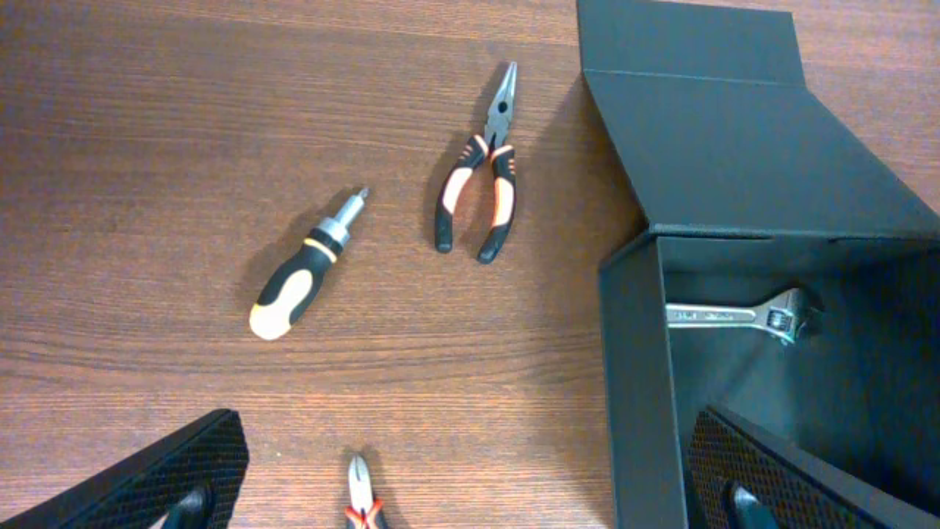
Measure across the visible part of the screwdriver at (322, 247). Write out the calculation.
Real size: about 12.0 cm
Endpoints: (257, 335), (367, 188)
Size in the image = sqrt((367 - 257)^2 + (335 - 188)^2) = 184 px
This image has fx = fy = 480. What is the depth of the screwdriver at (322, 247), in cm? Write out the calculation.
Depth = focal length * real size / size in the image = 480 * 12.0 / 184 = 31.3 cm
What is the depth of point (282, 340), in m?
0.312
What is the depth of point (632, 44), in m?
0.403
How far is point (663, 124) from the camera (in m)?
0.349
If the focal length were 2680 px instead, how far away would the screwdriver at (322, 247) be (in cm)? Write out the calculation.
Depth = focal length * real size / size in the image = 2680 * 12.0 / 184 = 174.8 cm
